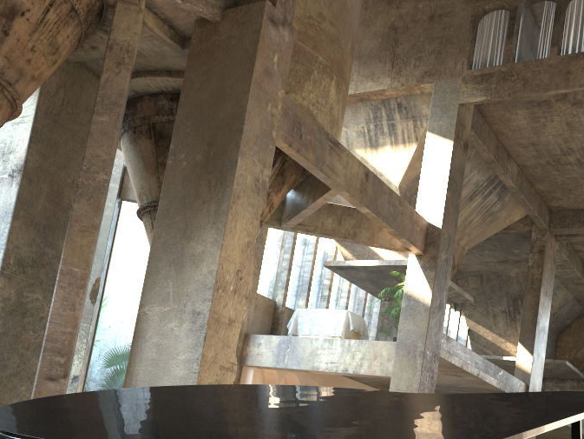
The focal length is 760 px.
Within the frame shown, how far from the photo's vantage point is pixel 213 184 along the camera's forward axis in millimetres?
8799

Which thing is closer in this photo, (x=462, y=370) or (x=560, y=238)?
(x=462, y=370)

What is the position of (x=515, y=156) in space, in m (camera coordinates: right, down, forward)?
(5.32, -1.48, 18.70)

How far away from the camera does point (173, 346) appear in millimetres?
8294

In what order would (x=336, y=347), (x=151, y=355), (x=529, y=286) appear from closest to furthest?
(x=151, y=355)
(x=336, y=347)
(x=529, y=286)

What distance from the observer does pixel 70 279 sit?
858 cm

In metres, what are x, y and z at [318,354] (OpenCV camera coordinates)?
(0.55, 2.80, 15.79)

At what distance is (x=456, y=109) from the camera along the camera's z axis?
1562 centimetres

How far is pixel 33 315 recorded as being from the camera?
1052 centimetres

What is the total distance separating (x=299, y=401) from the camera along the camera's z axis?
5.42 ft

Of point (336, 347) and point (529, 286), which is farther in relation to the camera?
point (529, 286)

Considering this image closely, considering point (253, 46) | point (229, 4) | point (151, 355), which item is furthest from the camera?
point (229, 4)

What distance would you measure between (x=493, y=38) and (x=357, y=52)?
9.70 ft

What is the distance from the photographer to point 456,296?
63.4 ft

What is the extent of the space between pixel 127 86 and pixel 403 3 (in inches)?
373

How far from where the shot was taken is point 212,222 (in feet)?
28.2

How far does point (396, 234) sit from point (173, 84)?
489 cm

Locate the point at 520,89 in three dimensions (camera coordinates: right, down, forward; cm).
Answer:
(430, -241, 1500)

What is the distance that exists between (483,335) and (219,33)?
2077cm

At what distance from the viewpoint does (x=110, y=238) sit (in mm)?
14423

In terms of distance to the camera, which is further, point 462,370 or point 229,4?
point 462,370

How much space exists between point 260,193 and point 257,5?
2160 mm

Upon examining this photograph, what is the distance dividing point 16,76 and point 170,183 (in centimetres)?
203
